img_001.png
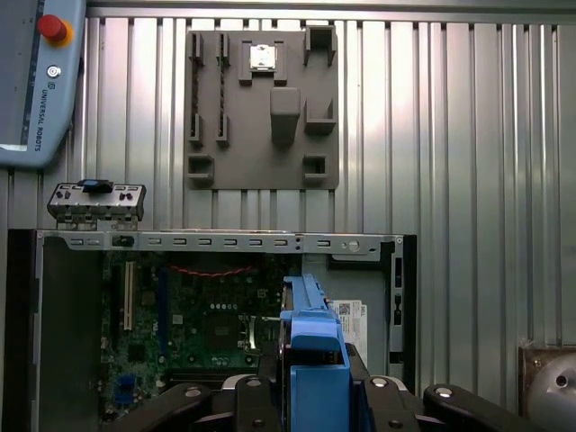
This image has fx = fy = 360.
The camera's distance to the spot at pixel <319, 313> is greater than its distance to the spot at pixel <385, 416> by 56 millimetres.
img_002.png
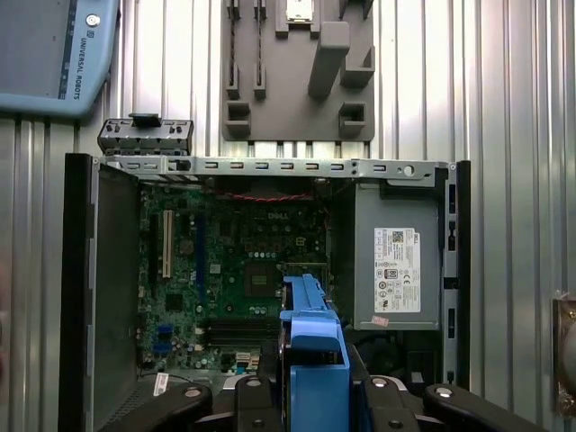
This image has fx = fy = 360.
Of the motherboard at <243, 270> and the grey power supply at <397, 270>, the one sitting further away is the motherboard.
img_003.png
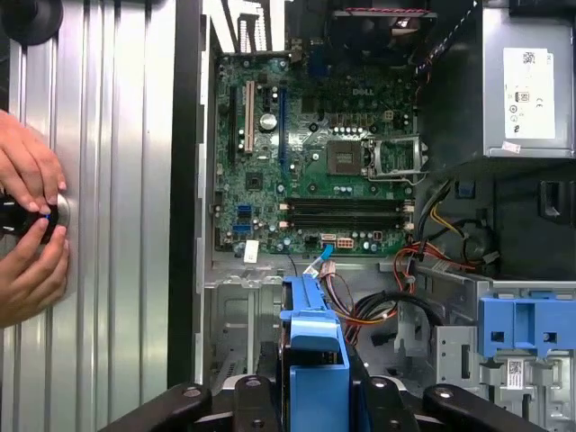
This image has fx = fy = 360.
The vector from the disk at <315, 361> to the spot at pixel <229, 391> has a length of 35 millimetres.
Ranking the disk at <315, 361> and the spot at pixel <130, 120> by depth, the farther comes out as the spot at pixel <130, 120>.
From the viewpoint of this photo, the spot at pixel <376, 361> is 449 millimetres away.
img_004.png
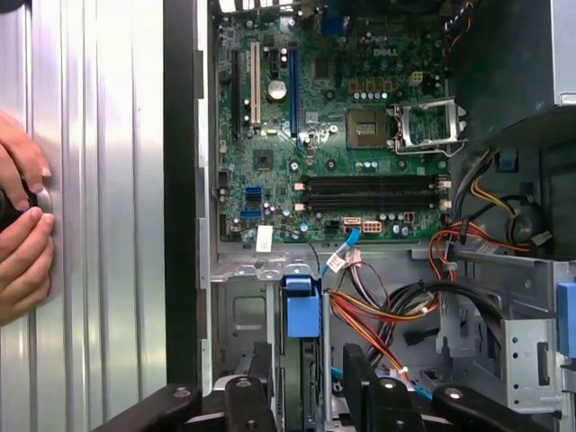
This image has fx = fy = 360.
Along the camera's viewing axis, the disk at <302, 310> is 235 millimetres out.
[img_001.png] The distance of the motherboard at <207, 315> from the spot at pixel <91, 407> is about 180 millimetres.
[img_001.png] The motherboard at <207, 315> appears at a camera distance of 463 millimetres.
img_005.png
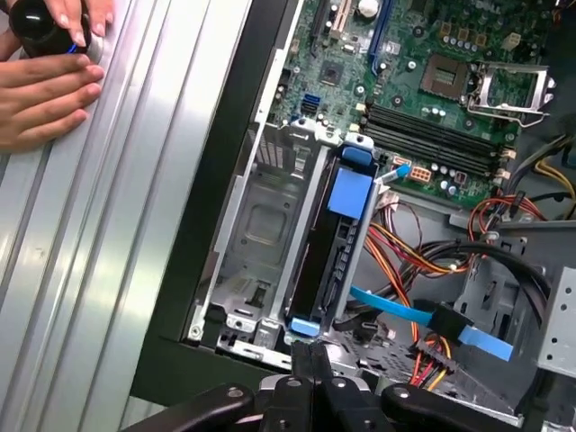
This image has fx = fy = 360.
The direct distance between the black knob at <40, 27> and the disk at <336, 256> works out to 353 millimetres.
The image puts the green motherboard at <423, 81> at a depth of 363 millimetres.
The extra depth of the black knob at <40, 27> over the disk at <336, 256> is 115 millimetres.
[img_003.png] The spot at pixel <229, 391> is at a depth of 110 millimetres.
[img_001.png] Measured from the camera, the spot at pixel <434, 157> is 497 millimetres away.
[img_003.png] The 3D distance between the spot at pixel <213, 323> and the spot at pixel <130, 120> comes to 281 millimetres.
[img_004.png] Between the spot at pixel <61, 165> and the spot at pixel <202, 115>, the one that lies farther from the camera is the spot at pixel <61, 165>.
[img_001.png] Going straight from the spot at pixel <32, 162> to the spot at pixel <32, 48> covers 148 millimetres.
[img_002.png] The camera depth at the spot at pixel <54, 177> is 481 millimetres.
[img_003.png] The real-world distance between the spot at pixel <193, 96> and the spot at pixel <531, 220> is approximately 364 millimetres.
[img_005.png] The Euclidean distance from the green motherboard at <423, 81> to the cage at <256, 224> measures 226 millimetres.
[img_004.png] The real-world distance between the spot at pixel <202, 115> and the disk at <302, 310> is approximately 143 millimetres.
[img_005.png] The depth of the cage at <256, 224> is 373 millimetres.
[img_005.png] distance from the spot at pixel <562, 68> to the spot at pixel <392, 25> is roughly 166 millimetres
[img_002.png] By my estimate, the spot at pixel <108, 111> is 488 millimetres from the camera.
